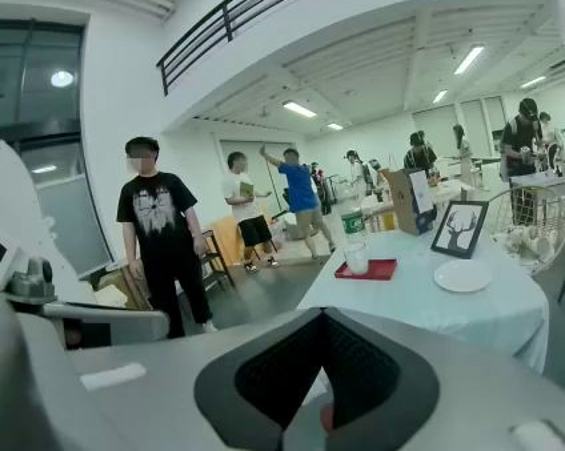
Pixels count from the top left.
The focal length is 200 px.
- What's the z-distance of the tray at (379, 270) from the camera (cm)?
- 58.9 cm
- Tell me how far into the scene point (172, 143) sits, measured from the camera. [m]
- 3.131 m
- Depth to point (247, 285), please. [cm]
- 256.5 cm
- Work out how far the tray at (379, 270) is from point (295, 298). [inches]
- 57.1 in
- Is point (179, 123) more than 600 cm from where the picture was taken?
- no
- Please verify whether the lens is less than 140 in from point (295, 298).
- yes
